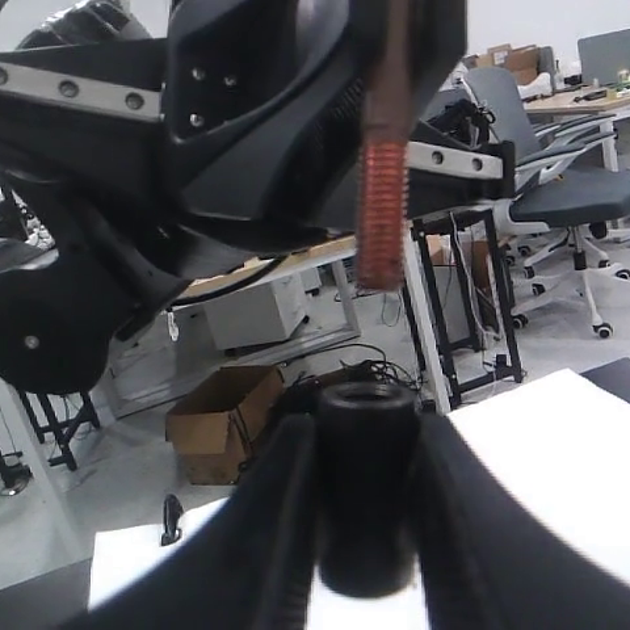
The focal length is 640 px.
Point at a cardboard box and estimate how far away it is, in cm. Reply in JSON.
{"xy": [214, 427], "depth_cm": 203.4}
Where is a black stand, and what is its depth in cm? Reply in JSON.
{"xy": [63, 429], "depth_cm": 257.6}
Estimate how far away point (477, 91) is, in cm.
245.4
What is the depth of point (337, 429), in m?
0.107
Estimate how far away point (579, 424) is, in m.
0.710
